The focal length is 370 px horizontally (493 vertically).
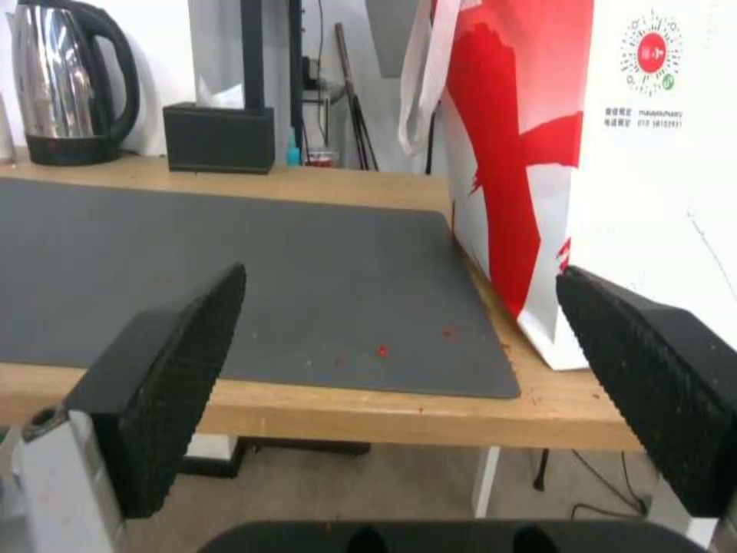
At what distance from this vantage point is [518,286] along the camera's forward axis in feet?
1.111

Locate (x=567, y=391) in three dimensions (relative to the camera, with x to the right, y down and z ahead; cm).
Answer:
(15.4, 6.7, 29.8)

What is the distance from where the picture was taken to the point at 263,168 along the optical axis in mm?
795

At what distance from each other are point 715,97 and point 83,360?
499 mm

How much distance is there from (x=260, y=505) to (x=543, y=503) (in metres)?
0.914

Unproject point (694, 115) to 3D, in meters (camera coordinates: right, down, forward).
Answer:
(0.236, -0.089, 0.277)

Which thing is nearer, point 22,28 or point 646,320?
point 646,320

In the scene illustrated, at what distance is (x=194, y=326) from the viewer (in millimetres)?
89

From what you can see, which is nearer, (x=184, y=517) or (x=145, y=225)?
(x=145, y=225)

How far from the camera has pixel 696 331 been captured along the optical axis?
3.25 inches

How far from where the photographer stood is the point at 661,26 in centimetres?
26.7

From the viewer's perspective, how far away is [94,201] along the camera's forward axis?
22.74 inches

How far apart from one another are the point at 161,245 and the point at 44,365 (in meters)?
0.195

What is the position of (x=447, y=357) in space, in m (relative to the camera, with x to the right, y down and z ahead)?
(0.065, 0.051, 0.324)

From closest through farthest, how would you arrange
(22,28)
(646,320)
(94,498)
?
(94,498), (646,320), (22,28)

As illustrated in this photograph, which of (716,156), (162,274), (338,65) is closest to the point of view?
(716,156)

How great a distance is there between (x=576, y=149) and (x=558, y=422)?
153 millimetres

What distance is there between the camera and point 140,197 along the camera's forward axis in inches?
24.27

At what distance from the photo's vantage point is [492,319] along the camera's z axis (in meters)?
0.378

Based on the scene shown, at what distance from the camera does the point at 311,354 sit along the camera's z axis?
318 millimetres

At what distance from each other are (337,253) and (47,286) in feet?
0.984

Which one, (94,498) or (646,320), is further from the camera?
(646,320)

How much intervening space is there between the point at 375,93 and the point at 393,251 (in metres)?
2.578
